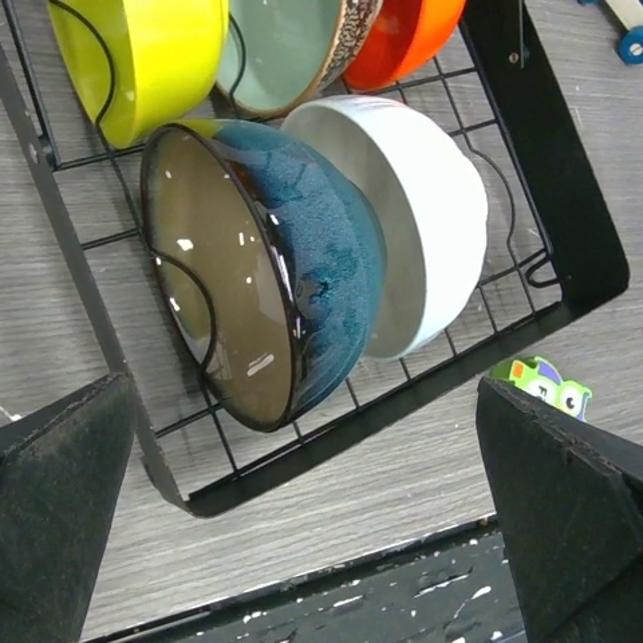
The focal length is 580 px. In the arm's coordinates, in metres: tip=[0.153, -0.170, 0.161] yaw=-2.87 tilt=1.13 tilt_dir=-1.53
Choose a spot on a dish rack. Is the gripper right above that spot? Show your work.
Dish rack: pixel (556, 275)
Going straight down, the gripper lands at: (173, 417)
Error right in the image ≈ 0.229 m
Error up in the image ≈ 0.092 m
Image right, in the arm's axes = (cos(yaw), sin(yaw)) = (cos(-2.87), sin(-2.87)) = (-0.963, -0.268)
Image up, in the arm's axes = (-sin(yaw), cos(yaw)) = (0.268, -0.963)
Move = error right × image right + error up × image up = 0.229 × (-0.963, -0.268) + 0.092 × (0.268, -0.963) = (-0.196, -0.150) m
Target = tip + move = (0.153, -0.170) + (-0.196, -0.150) = (-0.043, -0.320) m
Distance to move = √((-0.196)² + (-0.150)²) = 0.247 m
Lined up (within 0.02 m)? 0.247 ≥ 0.02, so no
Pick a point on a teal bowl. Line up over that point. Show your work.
Teal bowl: pixel (264, 237)
Going straight down, the gripper lands at: (173, 417)
Error right in the image ≈ -0.004 m
Error up in the image ≈ 0.048 m
Image right, in the arm's axes = (cos(yaw), sin(yaw)) = (cos(-2.87), sin(-2.87)) = (-0.963, -0.268)
Image up, in the arm's axes = (-sin(yaw), cos(yaw)) = (0.268, -0.963)
Move = error right × image right + error up × image up = -0.004 × (-0.963, -0.268) + 0.048 × (0.268, -0.963) = (0.017, -0.045) m
Target = tip + move = (0.153, -0.170) + (0.017, -0.045) = (0.170, -0.215) m
Distance to move = √(0.017² + (-0.045)²) = 0.048 m
Lined up before the move (within 0.02 m)? 0.048 ≥ 0.02, so no
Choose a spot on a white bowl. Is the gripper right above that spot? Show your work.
White bowl: pixel (378, 139)
Going straight down, the gripper lands at: (173, 417)
Error right in the image ≈ 0.042 m
Error up in the image ≈ 0.095 m
Image right, in the arm's axes = (cos(yaw), sin(yaw)) = (cos(-2.87), sin(-2.87)) = (-0.963, -0.268)
Image up, in the arm's axes = (-sin(yaw), cos(yaw)) = (0.268, -0.963)
Move = error right × image right + error up × image up = 0.042 × (-0.963, -0.268) + 0.095 × (0.268, -0.963) = (-0.015, -0.103) m
Target = tip + move = (0.153, -0.170) + (-0.015, -0.103) = (0.138, -0.273) m
Distance to move = √((-0.015)² + (-0.103)²) = 0.104 m
Lined up (within 0.02 m)? 0.104 ≥ 0.02, so no
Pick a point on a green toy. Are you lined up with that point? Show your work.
Green toy: pixel (532, 374)
Going straight down, the gripper lands at: (173, 417)
Error right in the image ≈ 0.217 m
Error up in the image ≈ 0.029 m
Image right, in the arm's axes = (cos(yaw), sin(yaw)) = (cos(-2.87), sin(-2.87)) = (-0.963, -0.268)
Image up, in the arm's axes = (-sin(yaw), cos(yaw)) = (0.268, -0.963)
Move = error right × image right + error up × image up = 0.217 × (-0.963, -0.268) + 0.029 × (0.268, -0.963) = (-0.201, -0.086) m
Target = tip + move = (0.153, -0.170) + (-0.201, -0.086) = (-0.048, -0.256) m
Distance to move = √((-0.201)² + (-0.086)²) = 0.219 m
Lined up (within 0.02 m)? 0.219 ≥ 0.02, so no
